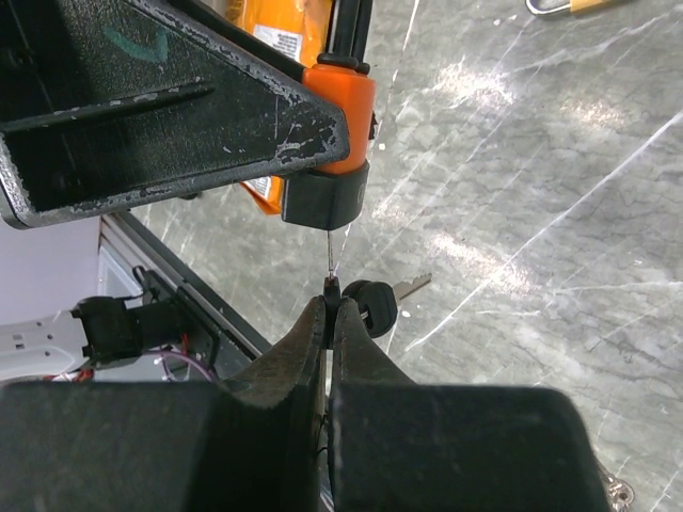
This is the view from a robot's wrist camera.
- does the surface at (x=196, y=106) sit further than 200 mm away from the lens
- no
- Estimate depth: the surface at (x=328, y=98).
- It's 105 mm away.
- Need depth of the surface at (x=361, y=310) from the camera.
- 168 mm.
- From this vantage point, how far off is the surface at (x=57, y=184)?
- About 105 mm.
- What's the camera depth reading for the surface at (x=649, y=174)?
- Close to 238 mm.
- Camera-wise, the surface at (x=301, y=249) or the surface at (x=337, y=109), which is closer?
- That's the surface at (x=337, y=109).
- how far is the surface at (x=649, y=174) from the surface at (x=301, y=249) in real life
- 298 mm or so.
